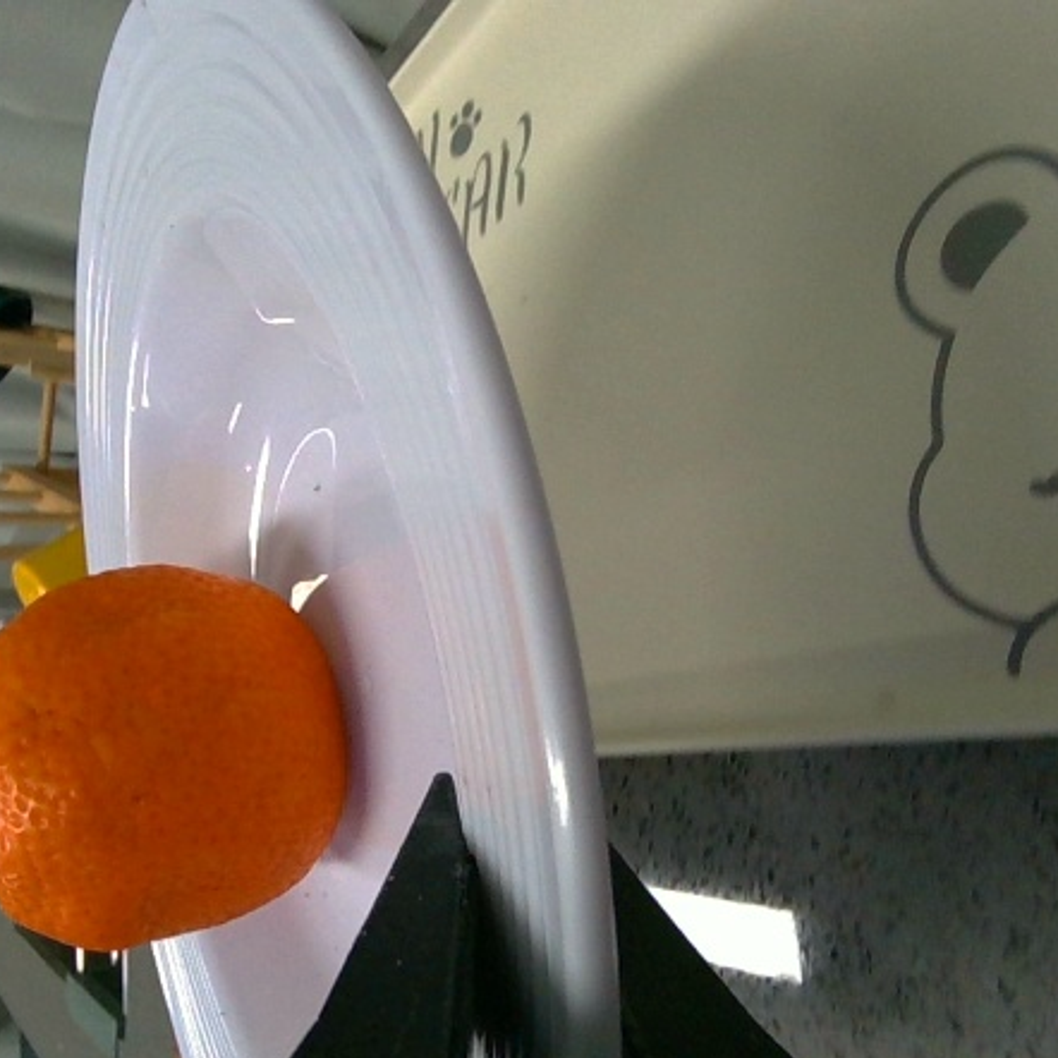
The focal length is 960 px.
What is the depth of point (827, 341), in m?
0.21
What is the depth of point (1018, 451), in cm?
17.2
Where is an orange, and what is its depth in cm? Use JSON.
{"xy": [154, 736], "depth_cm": 15.0}
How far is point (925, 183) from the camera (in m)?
0.19
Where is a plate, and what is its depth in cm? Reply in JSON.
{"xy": [302, 420], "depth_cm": 17.1}
